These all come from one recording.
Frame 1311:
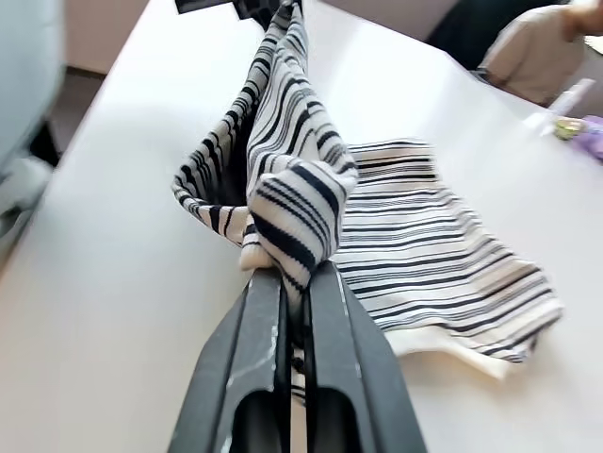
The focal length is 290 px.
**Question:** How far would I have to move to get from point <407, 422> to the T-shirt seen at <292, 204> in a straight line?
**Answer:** ~5.2 centimeters

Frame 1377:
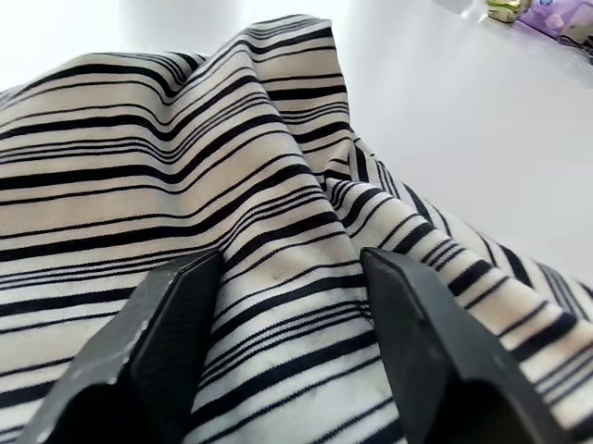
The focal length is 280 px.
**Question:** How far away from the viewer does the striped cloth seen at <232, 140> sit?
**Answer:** ~11.5 centimeters

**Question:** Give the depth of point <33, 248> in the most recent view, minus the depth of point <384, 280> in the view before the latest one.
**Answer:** -12.6 centimeters

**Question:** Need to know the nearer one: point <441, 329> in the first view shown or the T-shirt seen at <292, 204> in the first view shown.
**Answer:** the T-shirt seen at <292, 204> in the first view shown

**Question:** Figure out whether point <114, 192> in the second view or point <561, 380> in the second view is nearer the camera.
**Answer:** point <561, 380> in the second view

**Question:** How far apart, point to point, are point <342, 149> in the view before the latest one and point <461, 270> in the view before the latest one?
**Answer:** ~20.2 centimeters

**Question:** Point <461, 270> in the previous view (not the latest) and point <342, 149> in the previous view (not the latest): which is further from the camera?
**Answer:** point <461, 270> in the previous view (not the latest)

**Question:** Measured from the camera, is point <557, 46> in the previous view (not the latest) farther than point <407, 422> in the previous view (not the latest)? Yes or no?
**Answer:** yes

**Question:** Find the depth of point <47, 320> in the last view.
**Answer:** ~8.3 centimeters

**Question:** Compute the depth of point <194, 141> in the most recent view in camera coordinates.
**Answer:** ~12.0 centimeters

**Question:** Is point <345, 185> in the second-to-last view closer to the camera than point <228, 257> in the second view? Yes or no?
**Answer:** yes

